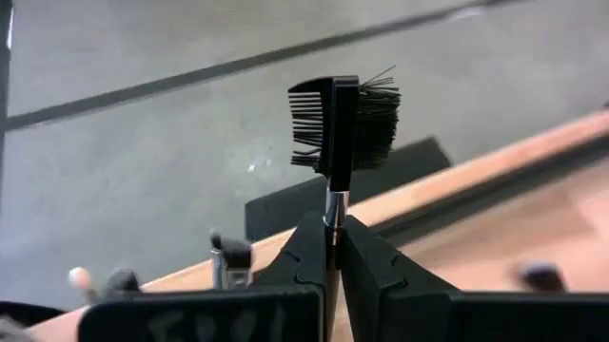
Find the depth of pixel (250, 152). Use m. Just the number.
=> 1.22
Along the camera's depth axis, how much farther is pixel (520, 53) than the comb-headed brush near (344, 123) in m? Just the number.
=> 1.43
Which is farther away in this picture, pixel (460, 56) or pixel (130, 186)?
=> pixel (460, 56)
